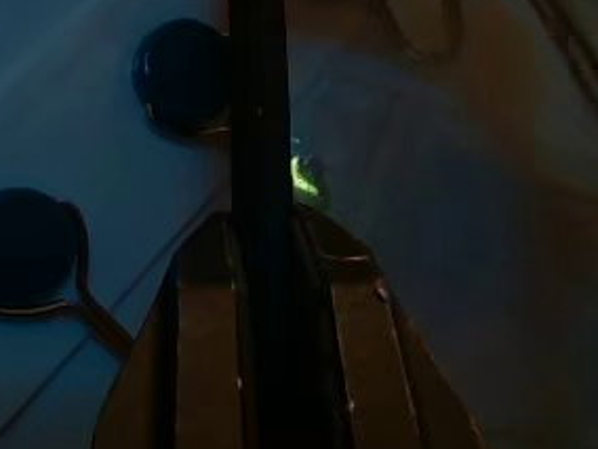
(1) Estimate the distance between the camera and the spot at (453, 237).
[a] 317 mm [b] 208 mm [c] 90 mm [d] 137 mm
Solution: d
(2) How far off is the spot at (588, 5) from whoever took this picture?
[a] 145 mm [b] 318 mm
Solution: a
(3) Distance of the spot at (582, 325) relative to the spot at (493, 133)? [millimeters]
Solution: 32 mm.
